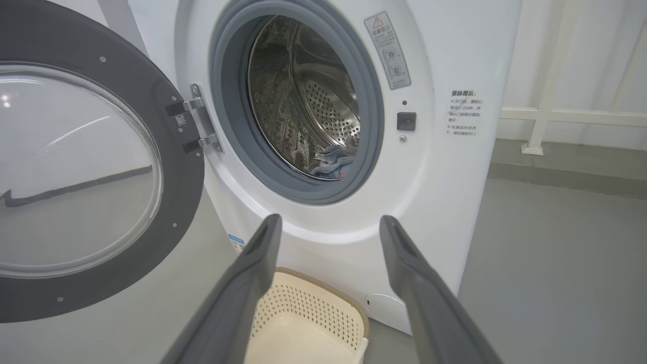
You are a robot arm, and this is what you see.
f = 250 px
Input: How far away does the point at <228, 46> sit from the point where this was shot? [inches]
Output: 15.5 in.
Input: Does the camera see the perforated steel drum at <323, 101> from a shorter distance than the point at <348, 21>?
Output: No.
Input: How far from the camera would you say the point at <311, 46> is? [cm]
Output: 66.8 cm.
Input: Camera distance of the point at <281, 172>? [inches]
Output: 21.5 in.
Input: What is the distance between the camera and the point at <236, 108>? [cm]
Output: 49.7 cm.
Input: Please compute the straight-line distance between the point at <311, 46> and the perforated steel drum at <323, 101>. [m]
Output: 0.149 m.
